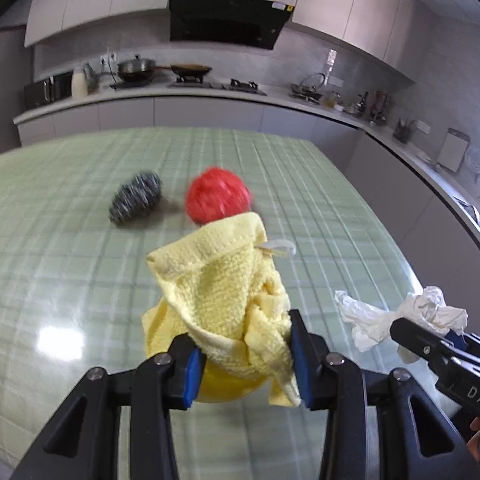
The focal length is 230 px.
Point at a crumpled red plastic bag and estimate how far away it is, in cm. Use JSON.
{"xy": [216, 198], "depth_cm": 25.3}
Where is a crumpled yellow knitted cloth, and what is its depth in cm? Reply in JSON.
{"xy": [223, 298], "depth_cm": 10.2}
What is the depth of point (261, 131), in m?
1.540
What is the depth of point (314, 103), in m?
1.622
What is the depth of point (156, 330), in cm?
10.8
